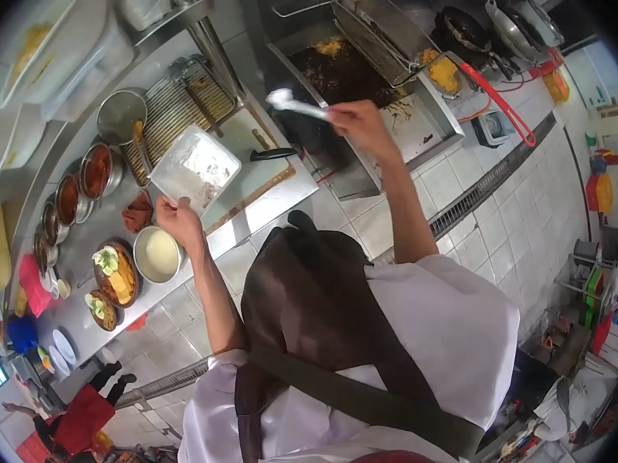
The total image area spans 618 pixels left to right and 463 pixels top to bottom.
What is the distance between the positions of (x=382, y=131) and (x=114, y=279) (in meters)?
0.91

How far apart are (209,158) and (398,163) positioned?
406mm

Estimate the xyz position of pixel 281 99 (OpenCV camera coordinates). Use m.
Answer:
(-0.047, -0.233, 0.371)

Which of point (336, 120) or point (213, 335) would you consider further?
point (213, 335)

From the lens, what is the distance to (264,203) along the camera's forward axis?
25.85 inches

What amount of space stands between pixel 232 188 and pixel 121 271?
19.83 inches

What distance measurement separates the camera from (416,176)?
5.053 feet

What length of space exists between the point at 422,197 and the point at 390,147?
4.571 feet

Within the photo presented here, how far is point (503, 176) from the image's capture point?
5.230 ft

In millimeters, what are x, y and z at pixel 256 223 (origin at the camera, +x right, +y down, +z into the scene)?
(-152, -24, 672)

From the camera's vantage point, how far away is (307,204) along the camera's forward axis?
4.940 ft

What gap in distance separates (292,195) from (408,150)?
0.42 m

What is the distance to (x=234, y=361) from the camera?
0.37m

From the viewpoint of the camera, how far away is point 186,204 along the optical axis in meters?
0.38

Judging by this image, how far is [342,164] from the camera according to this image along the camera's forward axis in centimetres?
133.5

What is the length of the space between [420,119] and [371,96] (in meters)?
0.19

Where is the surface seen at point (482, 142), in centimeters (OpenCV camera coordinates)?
(121.6, -63.6, 124.9)

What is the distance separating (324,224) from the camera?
1557mm

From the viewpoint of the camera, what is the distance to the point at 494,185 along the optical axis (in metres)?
1.57
